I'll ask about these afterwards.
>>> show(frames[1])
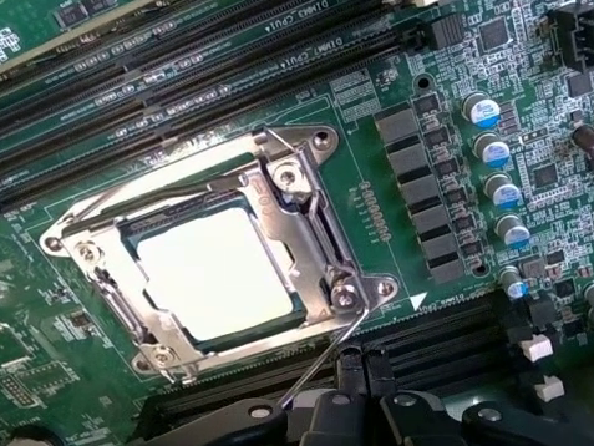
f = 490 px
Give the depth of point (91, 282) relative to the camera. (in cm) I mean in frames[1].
Approx. 16.3 cm.
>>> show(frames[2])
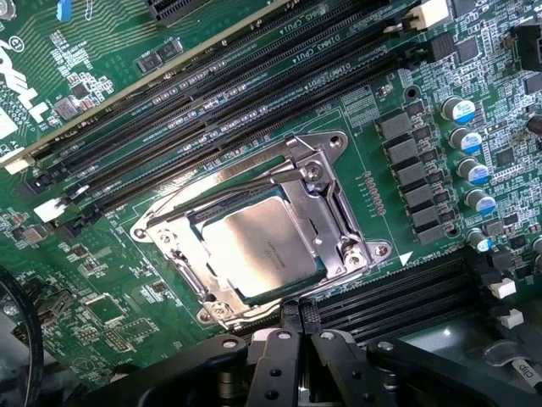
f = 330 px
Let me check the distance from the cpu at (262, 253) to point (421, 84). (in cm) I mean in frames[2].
Approx. 9.0 cm.
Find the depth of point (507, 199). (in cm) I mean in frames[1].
Approx. 13.9 cm.
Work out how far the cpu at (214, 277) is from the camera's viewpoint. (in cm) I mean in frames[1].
Approx. 15.6 cm.
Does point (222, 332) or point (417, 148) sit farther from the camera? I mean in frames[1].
Point (222, 332).
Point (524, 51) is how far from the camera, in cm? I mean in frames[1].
Approx. 12.7 cm.
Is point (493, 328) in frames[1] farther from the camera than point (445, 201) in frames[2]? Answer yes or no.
Yes.
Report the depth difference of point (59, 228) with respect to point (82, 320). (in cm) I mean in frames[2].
Approx. -4.9 cm.
